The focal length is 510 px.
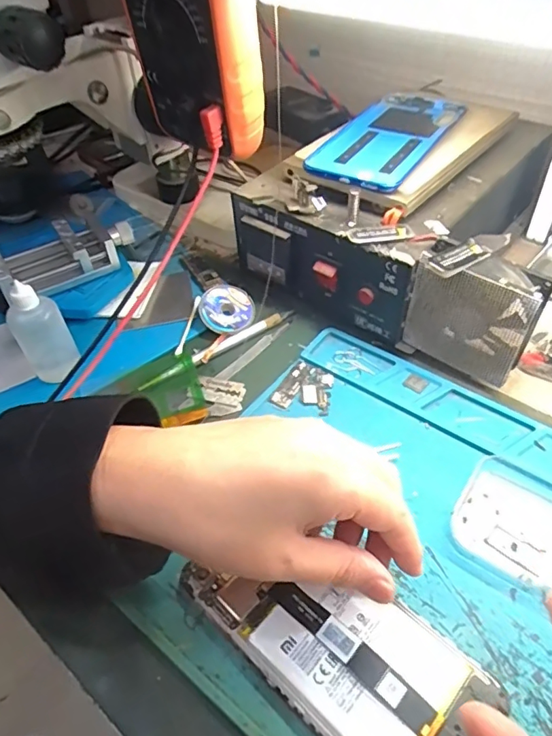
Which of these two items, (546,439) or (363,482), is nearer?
(363,482)

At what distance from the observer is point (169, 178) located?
0.52m

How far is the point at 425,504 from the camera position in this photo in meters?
0.31

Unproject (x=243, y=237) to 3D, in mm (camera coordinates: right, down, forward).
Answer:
(-27, -110, 425)

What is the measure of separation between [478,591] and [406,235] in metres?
0.23

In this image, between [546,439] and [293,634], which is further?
[546,439]

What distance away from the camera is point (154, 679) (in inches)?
9.98

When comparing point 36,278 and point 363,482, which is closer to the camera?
point 363,482

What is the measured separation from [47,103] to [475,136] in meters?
0.33

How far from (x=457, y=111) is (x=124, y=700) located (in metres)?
0.49

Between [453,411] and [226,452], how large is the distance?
0.652 feet

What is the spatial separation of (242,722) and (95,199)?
528mm

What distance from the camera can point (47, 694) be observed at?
91.9 centimetres

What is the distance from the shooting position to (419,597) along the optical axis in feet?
0.89

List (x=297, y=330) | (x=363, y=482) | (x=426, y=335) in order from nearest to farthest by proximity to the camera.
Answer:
1. (x=363, y=482)
2. (x=426, y=335)
3. (x=297, y=330)

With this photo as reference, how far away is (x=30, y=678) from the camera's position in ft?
3.05

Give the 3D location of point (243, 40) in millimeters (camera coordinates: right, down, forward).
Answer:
(-18, -185, 286)

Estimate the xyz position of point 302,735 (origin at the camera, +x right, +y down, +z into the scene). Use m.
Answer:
(0.012, 0.169, 0.233)

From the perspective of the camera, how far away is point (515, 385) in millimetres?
375

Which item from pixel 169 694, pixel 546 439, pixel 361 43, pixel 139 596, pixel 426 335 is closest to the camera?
pixel 169 694

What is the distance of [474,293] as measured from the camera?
0.33 meters

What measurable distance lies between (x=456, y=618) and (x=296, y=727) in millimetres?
96

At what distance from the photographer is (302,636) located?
253 mm
